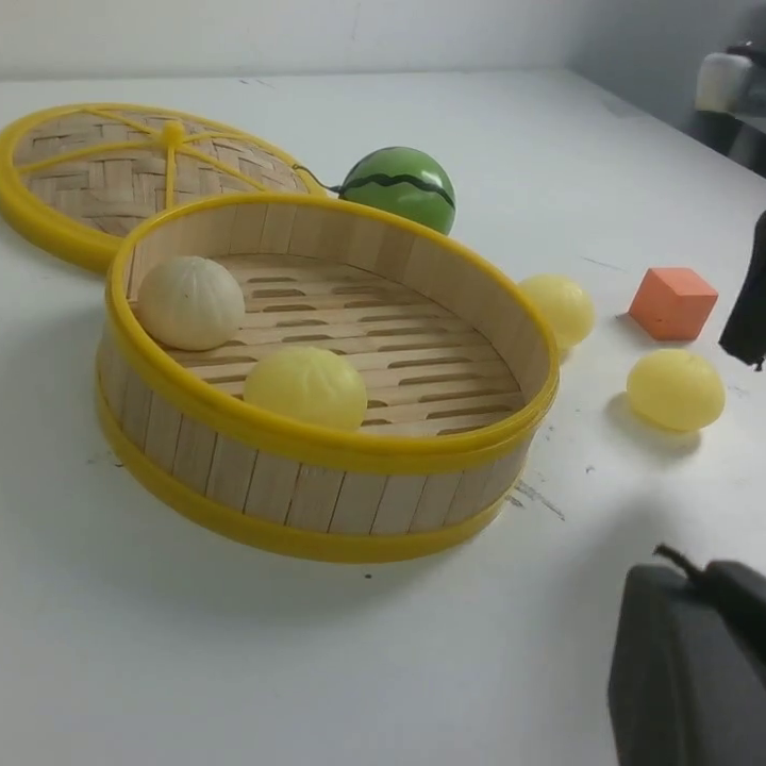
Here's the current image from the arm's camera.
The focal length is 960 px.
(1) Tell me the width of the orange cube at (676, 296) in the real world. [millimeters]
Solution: The orange cube at (676, 296): about 47 mm.
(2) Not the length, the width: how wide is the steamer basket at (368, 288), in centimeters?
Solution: About 19.0 cm, judging by the image.
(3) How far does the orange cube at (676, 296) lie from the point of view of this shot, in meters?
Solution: It's roughly 0.605 m from the lens.
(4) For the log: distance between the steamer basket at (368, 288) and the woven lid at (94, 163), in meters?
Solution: My estimate is 0.186 m.
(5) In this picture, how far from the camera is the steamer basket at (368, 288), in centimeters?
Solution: Close to 53.5 cm.
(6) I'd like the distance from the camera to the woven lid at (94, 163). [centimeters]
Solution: It's 57.8 cm away.
